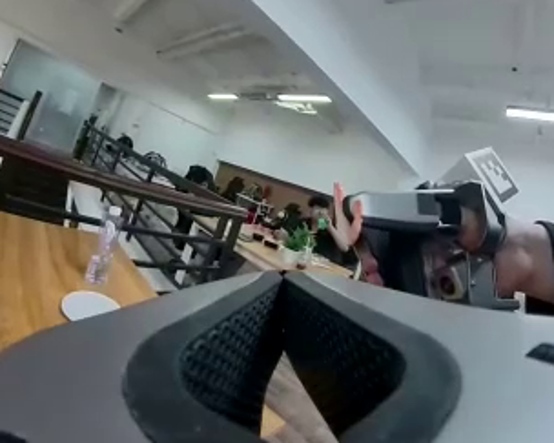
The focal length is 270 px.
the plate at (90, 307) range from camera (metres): 0.62
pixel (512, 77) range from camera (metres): 2.26
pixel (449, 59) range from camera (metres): 2.50
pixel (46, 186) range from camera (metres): 4.35
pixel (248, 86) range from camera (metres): 5.08
